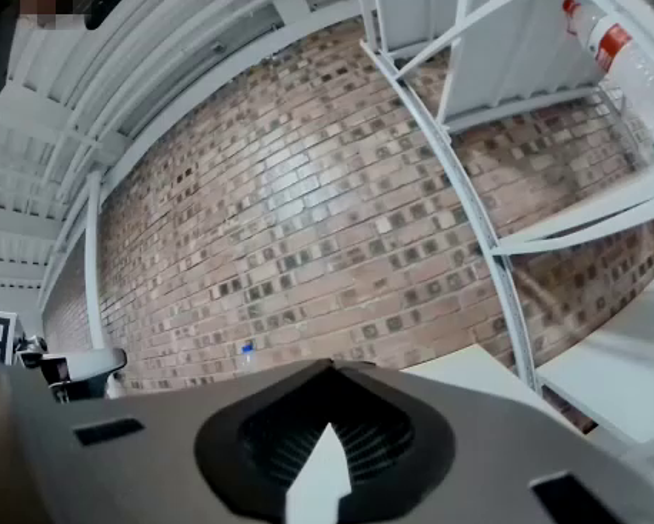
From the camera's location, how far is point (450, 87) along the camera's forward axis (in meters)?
0.41

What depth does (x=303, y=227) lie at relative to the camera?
0.75 meters

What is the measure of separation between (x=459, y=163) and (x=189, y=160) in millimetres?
1259

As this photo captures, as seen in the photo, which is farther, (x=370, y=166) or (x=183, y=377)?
(x=183, y=377)

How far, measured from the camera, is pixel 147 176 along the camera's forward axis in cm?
112.6

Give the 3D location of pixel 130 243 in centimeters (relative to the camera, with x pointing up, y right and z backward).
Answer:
(10.8, -129.3, -112.9)

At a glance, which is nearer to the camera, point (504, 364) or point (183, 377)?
point (504, 364)

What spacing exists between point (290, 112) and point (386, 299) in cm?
85.7

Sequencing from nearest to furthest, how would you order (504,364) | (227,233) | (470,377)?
(470,377) < (504,364) < (227,233)

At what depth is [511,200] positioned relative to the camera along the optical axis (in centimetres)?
54.7

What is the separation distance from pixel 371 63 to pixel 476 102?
0.51m

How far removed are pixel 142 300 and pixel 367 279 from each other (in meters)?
1.29

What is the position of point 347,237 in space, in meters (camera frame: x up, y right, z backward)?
(0.080, 0.068, -0.702)

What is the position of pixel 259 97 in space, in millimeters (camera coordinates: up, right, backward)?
(809, -340, -875)

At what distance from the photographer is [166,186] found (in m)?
1.04

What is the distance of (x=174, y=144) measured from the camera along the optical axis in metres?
1.05

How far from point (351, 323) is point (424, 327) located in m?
0.23

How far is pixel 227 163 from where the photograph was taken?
2.927ft

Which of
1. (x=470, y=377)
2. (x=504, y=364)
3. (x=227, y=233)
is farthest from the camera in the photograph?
(x=227, y=233)

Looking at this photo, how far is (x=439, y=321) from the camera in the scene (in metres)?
0.60

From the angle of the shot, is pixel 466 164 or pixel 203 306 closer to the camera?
pixel 466 164

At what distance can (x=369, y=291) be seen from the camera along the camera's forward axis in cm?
67.0

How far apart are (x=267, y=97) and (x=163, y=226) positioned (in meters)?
0.87
